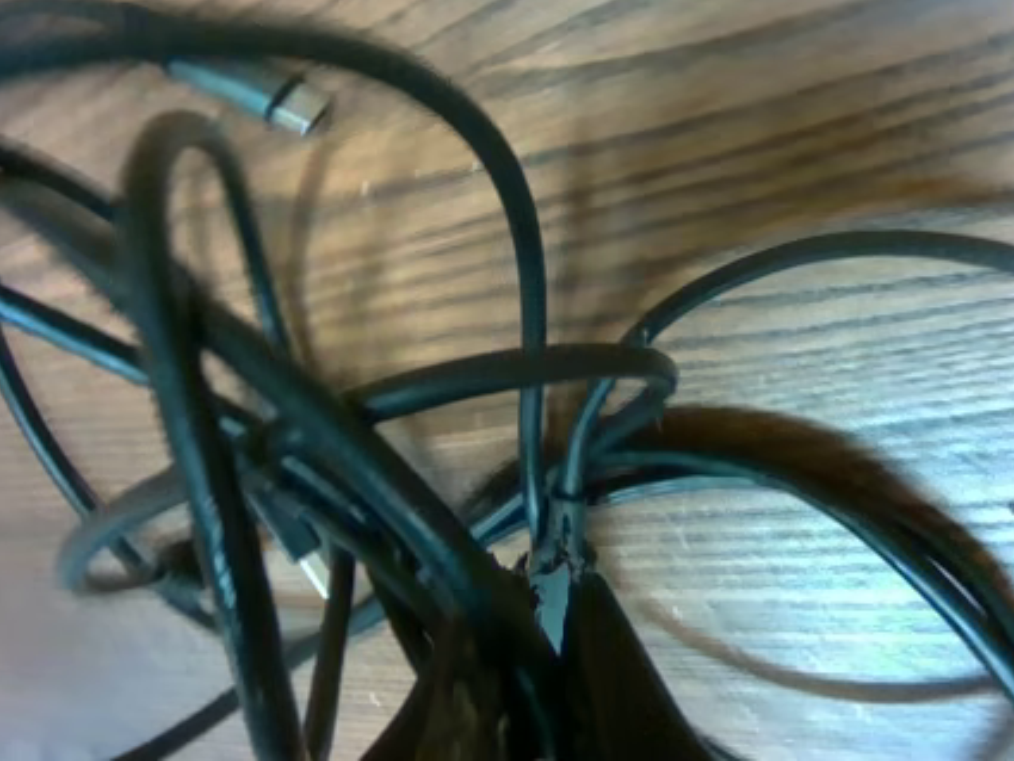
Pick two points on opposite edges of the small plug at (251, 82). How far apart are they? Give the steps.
Actual size: about 2.5 cm
Endpoints: (202, 59), (321, 116)
Size in the image = sqrt((321 - 202)^2 + (116 - 59)^2) = 132 px
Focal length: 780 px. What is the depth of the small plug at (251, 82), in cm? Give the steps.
Depth = focal length * actual size / size in the image = 780 * 2.5 / 132 = 14.8 cm
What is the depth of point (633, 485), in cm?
14.2
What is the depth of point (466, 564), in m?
0.075
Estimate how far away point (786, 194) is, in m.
0.121
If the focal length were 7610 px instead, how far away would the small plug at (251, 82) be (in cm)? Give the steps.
Depth = focal length * actual size / size in the image = 7610 * 2.5 / 132 = 144.1 cm
